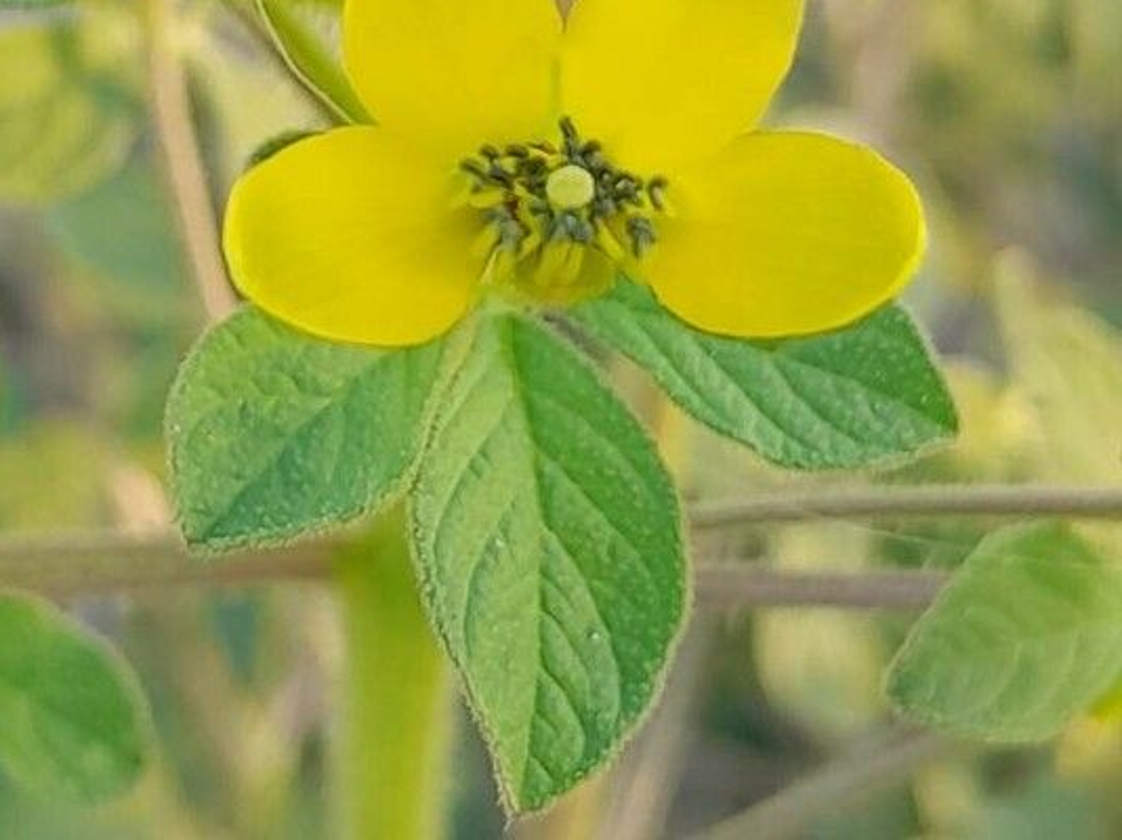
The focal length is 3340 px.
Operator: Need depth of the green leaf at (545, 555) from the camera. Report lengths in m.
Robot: Approximately 0.113 m.
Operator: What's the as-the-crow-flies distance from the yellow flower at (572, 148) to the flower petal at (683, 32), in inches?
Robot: Approximately 0.3 in.
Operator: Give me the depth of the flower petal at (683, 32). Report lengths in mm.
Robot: Approximately 115 mm.
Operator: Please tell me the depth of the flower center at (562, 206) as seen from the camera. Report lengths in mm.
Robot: Approximately 118 mm.
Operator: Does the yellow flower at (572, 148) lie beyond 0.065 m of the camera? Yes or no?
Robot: Yes.
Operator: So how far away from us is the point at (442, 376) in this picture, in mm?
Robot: Approximately 117 mm.
